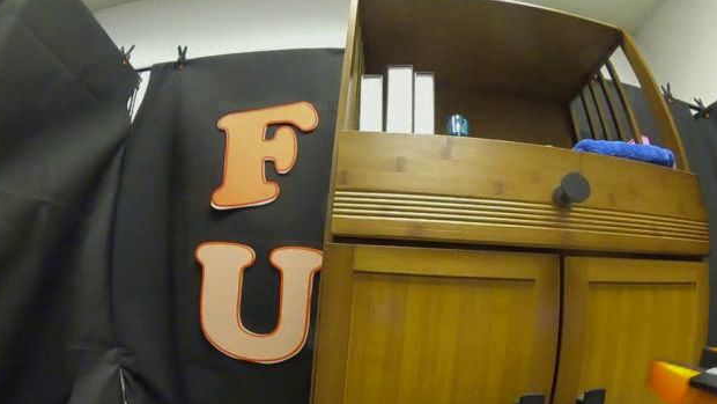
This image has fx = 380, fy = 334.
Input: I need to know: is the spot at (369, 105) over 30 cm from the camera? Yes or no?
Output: Yes.
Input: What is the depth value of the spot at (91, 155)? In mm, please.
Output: 776 mm.
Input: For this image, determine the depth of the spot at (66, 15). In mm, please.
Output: 618 mm.
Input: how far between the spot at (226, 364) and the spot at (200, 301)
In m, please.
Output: 0.182 m.
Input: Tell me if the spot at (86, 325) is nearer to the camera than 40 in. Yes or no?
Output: Yes.
